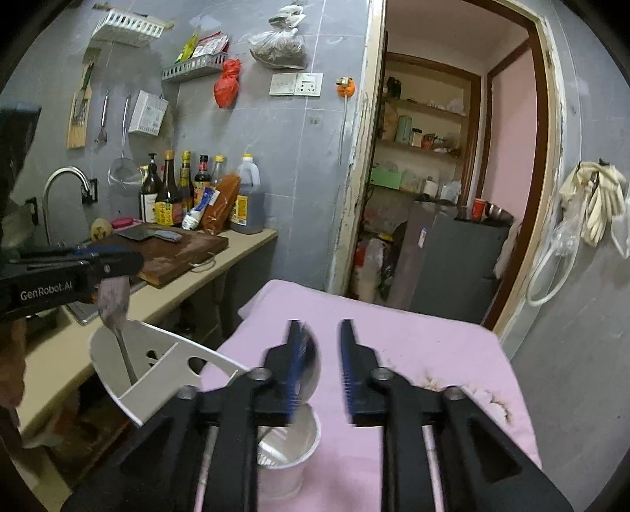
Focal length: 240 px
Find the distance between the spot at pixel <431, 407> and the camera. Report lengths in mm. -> 66 millimeters
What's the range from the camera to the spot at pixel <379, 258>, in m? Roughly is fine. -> 1.68 meters
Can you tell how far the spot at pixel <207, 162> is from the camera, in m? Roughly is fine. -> 0.75 meters
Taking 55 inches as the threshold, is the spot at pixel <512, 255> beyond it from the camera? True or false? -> false
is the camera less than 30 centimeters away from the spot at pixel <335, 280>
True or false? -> false
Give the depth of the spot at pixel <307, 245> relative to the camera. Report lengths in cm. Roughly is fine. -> 81 centimeters
